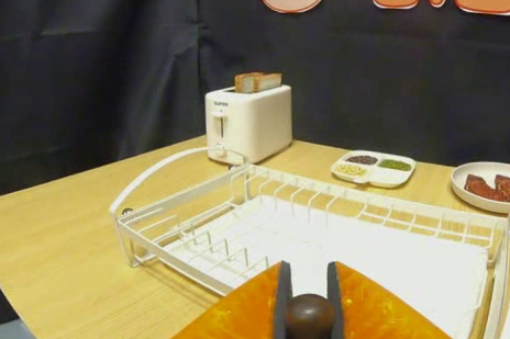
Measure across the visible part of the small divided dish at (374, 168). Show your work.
Physical span ≈ 14.8 cm
Edge pixels: (334, 163), (412, 174)
Apparent span = √((412 − 334)² + (174 − 163)²) = 79 px
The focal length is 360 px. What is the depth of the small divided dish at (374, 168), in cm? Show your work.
Distance = focal length × physical span ÷ apparent span = 360 × 14.8 ÷ 79 = 67.4 cm
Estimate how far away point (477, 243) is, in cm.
38.2
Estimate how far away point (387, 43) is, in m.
0.795
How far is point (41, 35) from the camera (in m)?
0.757
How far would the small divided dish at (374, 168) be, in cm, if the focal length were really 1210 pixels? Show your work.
Distance = focal length × physical span ÷ apparent span = 1210 × 14.8 ÷ 79 = 226.7 cm
